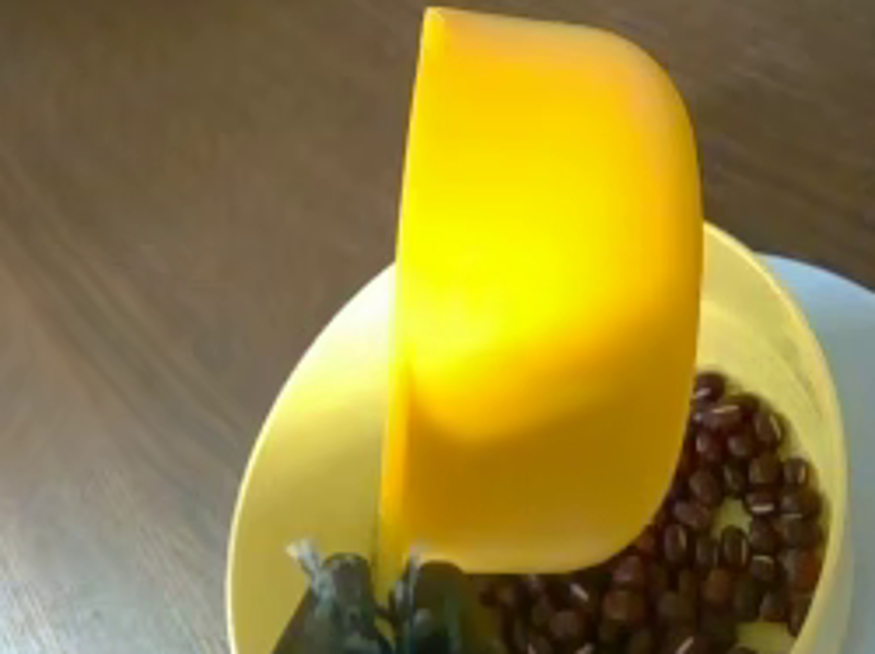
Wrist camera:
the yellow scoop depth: 108 mm
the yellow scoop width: 29 mm
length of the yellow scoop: 57 mm
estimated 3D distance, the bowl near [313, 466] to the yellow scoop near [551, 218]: 146 mm
